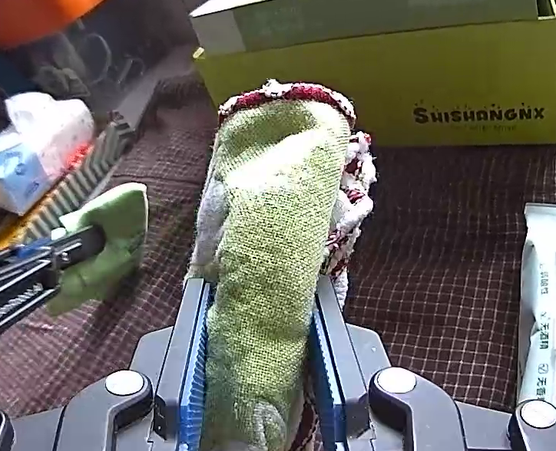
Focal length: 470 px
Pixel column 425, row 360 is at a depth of 0.237 metres.
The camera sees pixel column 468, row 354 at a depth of 0.227 metres.
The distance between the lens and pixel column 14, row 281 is 0.196 metres.
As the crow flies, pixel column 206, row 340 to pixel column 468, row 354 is 0.173 metres.
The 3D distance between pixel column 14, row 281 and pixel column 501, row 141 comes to 0.314 metres.
